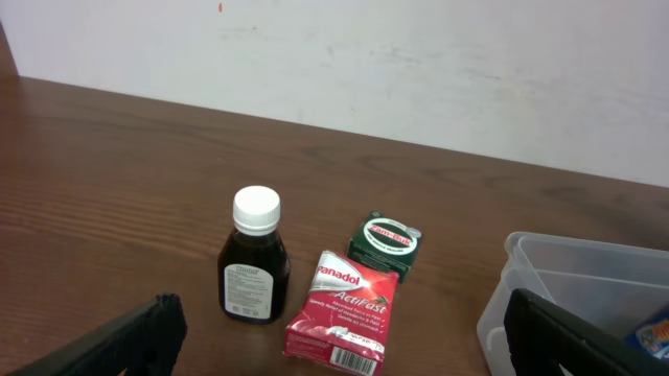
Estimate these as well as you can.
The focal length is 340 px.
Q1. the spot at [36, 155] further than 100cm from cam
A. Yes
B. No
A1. B. No

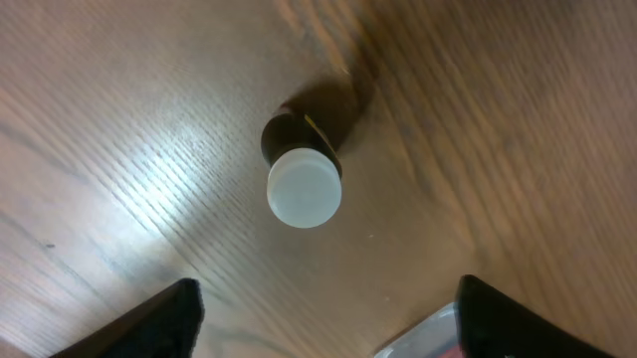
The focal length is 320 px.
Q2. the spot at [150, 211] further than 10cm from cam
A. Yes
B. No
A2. A. Yes

